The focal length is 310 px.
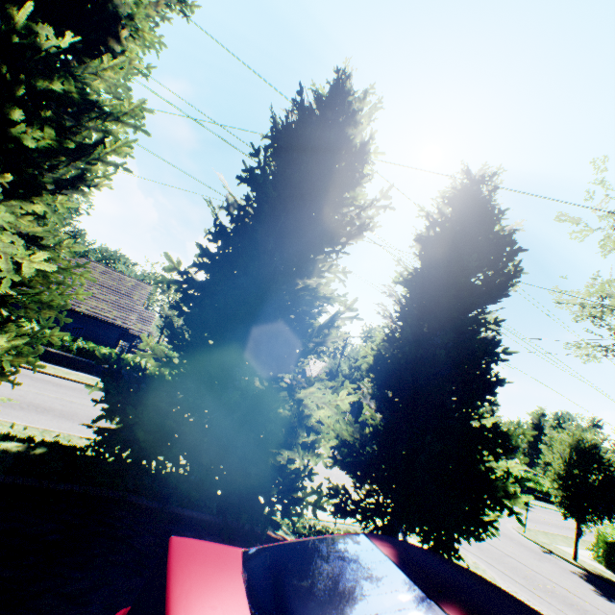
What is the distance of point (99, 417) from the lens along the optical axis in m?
4.25

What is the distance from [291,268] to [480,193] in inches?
300

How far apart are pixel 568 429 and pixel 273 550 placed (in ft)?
302

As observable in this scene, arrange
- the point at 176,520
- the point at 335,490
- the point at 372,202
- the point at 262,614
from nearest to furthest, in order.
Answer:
the point at 262,614, the point at 176,520, the point at 372,202, the point at 335,490

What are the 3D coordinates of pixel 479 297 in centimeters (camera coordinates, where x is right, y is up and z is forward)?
(522, 31, 930)

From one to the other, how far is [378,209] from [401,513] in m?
7.50

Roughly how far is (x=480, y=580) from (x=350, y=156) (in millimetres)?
7672

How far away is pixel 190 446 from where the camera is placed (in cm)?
448

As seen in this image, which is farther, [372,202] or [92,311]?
[92,311]

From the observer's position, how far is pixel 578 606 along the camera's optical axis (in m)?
9.52

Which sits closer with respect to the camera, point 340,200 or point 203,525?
point 203,525

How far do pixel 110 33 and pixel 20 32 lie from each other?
5.68 feet

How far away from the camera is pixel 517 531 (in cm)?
1722

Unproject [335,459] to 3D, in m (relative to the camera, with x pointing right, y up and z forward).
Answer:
(0.78, -4.17, 8.42)

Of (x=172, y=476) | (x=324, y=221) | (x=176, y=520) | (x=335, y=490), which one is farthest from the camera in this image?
(x=335, y=490)

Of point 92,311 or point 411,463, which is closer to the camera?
point 411,463

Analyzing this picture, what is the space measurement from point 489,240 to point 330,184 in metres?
6.27

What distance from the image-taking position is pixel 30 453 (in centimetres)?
410

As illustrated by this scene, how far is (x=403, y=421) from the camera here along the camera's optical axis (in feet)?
29.0

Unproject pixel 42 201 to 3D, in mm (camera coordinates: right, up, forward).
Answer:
(-4480, 1797, 5203)

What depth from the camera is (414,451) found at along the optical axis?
7305 mm

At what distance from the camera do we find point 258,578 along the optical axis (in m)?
1.53

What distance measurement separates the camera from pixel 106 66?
4965mm
